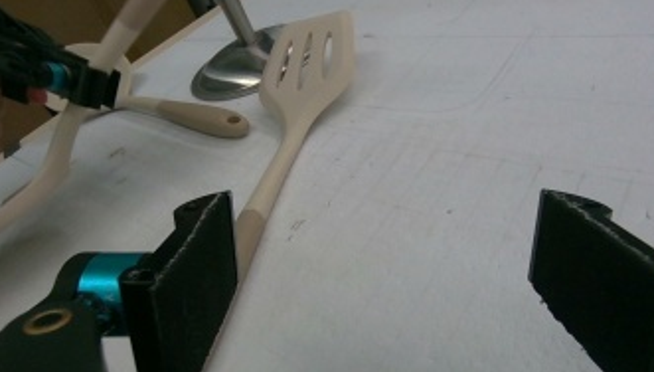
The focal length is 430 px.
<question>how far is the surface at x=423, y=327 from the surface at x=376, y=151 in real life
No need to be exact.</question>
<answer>5 in</answer>
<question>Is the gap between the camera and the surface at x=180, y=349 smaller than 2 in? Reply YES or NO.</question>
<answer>NO</answer>
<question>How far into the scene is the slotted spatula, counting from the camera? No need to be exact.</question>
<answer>12 in</answer>
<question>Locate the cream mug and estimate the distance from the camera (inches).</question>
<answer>I can't see the cream mug here.</answer>
